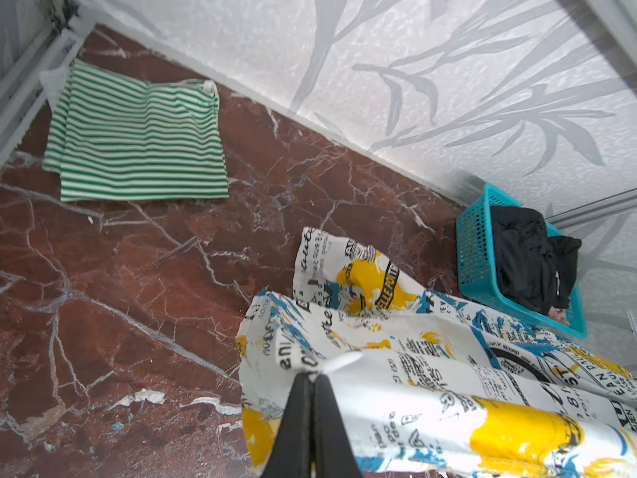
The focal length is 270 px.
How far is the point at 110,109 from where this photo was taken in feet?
1.18

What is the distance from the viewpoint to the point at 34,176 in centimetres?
32.2

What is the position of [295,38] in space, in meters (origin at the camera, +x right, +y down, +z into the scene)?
(-0.039, -0.311, 0.444)

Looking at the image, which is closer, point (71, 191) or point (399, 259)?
point (71, 191)

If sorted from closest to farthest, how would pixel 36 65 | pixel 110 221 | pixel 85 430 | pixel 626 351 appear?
1. pixel 85 430
2. pixel 110 221
3. pixel 36 65
4. pixel 626 351

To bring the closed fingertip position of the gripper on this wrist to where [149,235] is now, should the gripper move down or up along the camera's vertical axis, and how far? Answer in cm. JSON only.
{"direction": "up", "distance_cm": 5.5}

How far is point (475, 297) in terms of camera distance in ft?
1.97

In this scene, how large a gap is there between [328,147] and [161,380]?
1.527 feet

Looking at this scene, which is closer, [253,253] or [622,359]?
[253,253]

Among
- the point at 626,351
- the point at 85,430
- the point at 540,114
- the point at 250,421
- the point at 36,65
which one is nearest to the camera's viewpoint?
the point at 250,421

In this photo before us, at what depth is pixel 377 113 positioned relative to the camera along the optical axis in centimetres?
55.5

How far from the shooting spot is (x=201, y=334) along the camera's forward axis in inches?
14.06

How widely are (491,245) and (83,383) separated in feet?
2.22

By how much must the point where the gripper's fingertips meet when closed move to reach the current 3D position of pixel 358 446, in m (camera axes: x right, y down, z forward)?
(0.017, 0.026, 0.011)

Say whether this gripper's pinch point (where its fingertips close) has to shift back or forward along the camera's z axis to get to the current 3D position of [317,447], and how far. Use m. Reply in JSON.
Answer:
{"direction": "back", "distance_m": 0.029}

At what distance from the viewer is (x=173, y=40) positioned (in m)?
0.46

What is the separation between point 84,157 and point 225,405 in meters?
0.34

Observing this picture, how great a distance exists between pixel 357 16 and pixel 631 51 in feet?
1.29

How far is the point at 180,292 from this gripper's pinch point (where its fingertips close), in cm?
32.2

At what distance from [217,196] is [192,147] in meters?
0.07

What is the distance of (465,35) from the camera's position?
416 mm

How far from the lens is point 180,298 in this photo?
1.173 ft

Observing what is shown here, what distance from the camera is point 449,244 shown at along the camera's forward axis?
660 millimetres

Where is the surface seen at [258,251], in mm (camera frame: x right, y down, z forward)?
(-95, 19, 427)

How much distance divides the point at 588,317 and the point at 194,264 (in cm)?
94.4

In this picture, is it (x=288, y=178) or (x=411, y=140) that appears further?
(x=411, y=140)

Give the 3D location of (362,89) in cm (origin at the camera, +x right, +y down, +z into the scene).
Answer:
(8.4, -26.6, 51.1)
